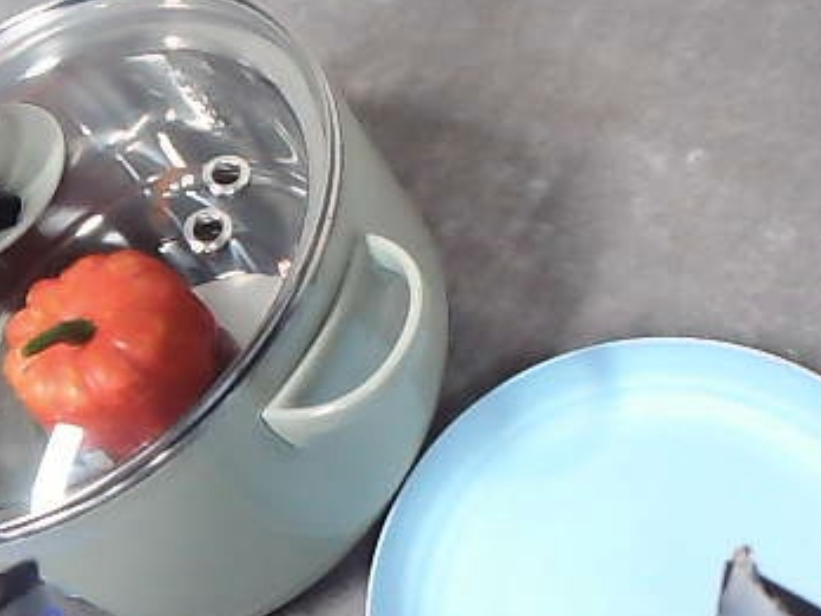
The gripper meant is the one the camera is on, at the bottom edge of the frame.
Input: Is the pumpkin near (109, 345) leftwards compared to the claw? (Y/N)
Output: Y
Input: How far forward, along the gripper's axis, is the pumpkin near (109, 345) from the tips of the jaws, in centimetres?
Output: Approximately 25.8 cm.
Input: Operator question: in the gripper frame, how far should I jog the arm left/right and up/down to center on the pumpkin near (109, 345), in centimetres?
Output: Left by 10.1 cm and down by 5.7 cm.
